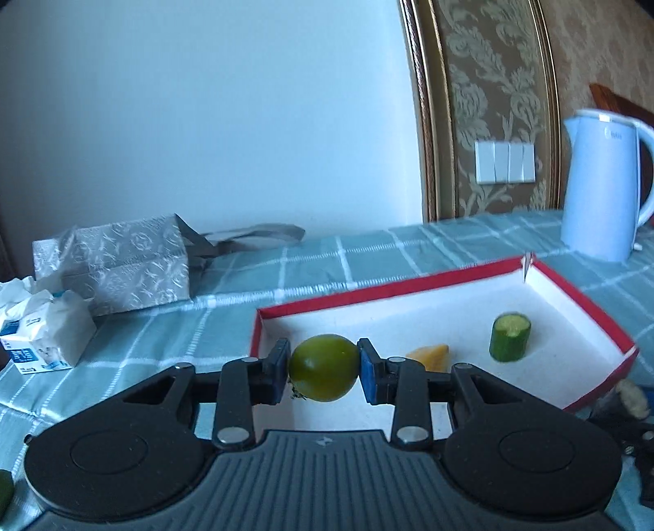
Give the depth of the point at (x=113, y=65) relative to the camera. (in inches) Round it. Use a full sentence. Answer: The range from the camera to the point at (x=113, y=65) is 18 in.
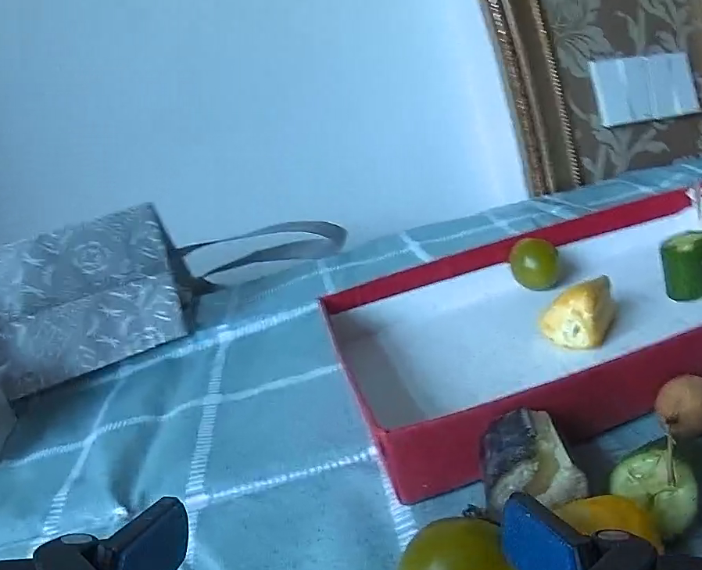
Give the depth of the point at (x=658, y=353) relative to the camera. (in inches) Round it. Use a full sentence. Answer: The range from the camera to the point at (x=658, y=353) is 8 in.
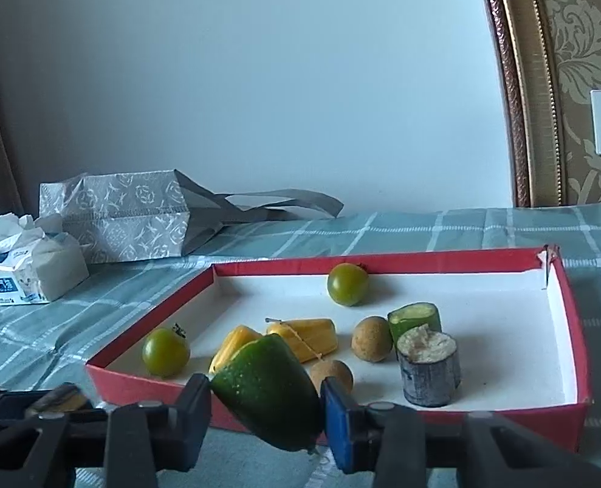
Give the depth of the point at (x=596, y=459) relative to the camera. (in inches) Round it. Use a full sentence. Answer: The range from the camera to the point at (x=596, y=459) is 7 in.
